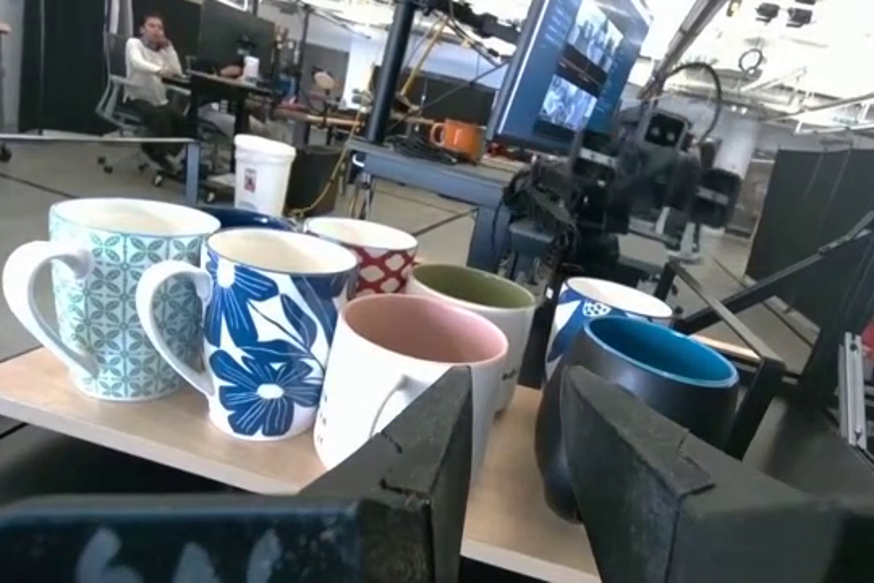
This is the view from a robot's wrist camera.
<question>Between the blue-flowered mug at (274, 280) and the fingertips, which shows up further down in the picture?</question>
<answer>the fingertips</answer>
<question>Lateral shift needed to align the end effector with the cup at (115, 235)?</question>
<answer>188 mm left</answer>
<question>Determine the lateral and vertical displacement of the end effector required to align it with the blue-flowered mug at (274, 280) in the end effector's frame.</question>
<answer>106 mm left; 25 mm down</answer>
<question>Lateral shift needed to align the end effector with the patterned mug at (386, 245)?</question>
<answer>69 mm left</answer>
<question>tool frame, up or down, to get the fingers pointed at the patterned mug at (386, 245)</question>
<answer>down</answer>
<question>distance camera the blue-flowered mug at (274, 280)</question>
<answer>256 mm</answer>
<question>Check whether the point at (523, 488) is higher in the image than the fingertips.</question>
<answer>no</answer>
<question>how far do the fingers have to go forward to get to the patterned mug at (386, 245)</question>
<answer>255 mm</answer>
